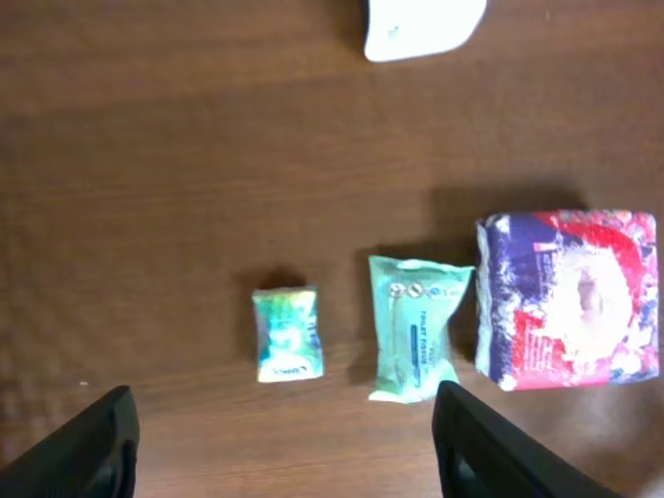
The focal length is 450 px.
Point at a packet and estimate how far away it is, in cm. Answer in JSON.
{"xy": [418, 288], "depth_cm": 35.8}
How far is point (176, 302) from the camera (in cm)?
39.4
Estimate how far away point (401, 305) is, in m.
0.36
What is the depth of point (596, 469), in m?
0.39
